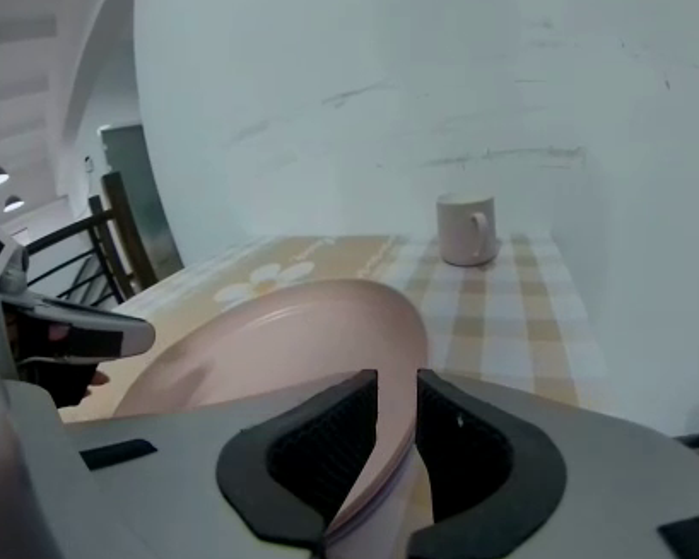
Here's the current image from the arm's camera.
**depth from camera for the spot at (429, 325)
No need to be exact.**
0.25 m

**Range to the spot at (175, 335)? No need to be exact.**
0.35 m

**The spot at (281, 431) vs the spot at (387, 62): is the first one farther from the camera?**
no

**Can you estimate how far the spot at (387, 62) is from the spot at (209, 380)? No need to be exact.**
0.52 m

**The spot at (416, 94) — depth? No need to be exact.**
0.36 m

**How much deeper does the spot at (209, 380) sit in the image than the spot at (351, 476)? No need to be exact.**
0.12 m

